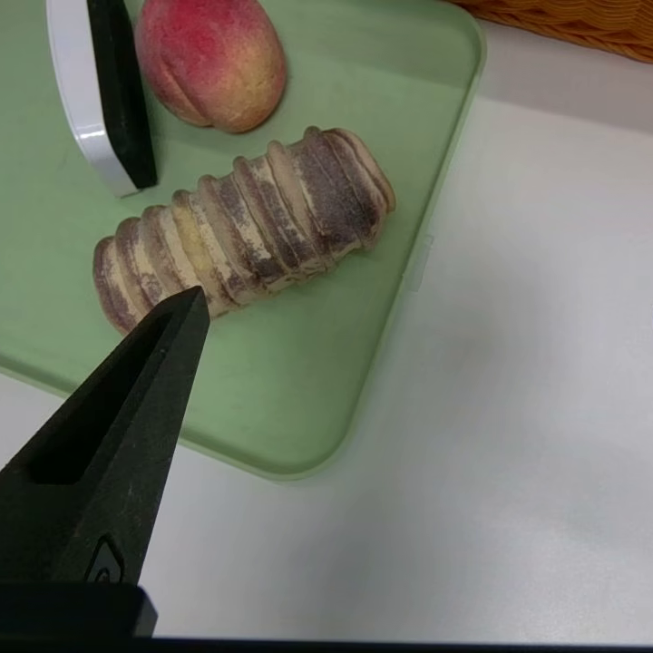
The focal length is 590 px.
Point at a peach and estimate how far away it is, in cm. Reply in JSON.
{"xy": [211, 57], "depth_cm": 27.4}
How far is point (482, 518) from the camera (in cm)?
27.0
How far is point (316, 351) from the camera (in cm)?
29.7
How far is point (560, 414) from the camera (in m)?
0.276
